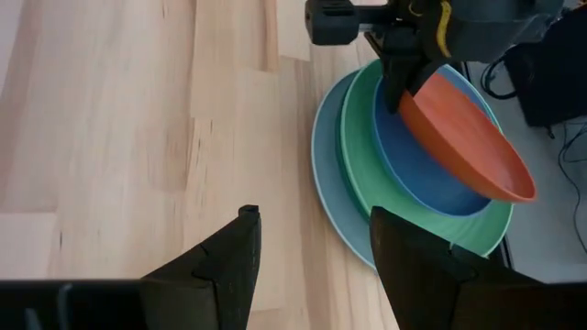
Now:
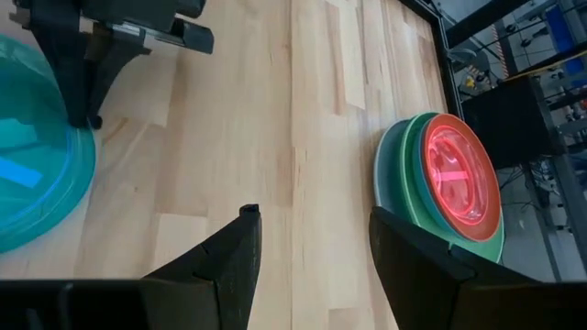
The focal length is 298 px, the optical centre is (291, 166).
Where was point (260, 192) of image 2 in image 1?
[138, 175]
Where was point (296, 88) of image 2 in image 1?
[201, 44]
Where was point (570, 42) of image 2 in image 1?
out of view
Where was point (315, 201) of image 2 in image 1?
[222, 181]
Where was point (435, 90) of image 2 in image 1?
hidden
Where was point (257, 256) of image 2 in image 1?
on the gripper
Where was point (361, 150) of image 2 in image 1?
[301, 112]
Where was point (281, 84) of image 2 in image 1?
[177, 42]
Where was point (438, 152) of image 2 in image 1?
hidden
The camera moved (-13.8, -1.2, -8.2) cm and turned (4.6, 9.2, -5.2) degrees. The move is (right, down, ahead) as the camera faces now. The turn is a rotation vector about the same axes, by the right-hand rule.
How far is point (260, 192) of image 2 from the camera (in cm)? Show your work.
Match in image 1: (138, 175)
Lens distortion: small
With the camera's turn undone = (138, 175) rotated by (-4.6, -9.2, 5.2) degrees = (69, 183)
Shift in x = 69 - 260 = -191 px
Pixels from centre = 69 - 291 = -222 px
Depth = (focal length · move right - pixels from centre · move ahead) / shift = (298 · (-13.8) - (-222) · (-8.2)) / (-191) = (-4112.4 - 1820.4) / (-191) = -5932.8 / (-191) = 31.1 cm
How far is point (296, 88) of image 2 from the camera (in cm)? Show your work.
Match in image 1: (201, 44)
Lens distortion: small
With the camera's turn undone = (201, 44) rotated by (-4.6, -9.2, 5.2) degrees = (161, 55)
Shift in x = 161 - 296 = -135 px
Pixels from centre = 161 - 291 = -130 px
Depth = (focal length · move right - pixels from centre · move ahead) / shift = (298 · (-13.8) - (-130) · (-8.2)) / (-135) = (-4112.4 - 1066) / (-135) = -5178.4 / (-135) = 38.4 cm
